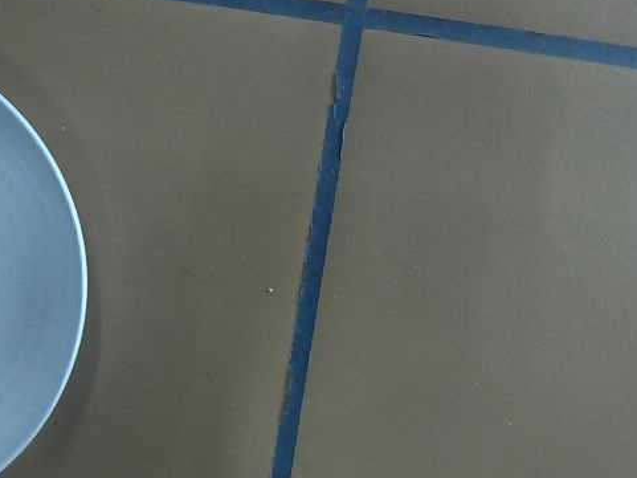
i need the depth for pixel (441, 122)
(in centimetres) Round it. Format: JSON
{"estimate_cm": 31}
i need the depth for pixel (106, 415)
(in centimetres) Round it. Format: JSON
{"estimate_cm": 30}
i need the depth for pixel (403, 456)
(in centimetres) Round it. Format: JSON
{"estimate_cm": 31}
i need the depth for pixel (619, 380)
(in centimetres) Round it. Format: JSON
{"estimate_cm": 31}
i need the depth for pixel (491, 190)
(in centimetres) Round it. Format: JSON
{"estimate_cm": 31}
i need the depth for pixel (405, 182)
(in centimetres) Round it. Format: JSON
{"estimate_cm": 31}
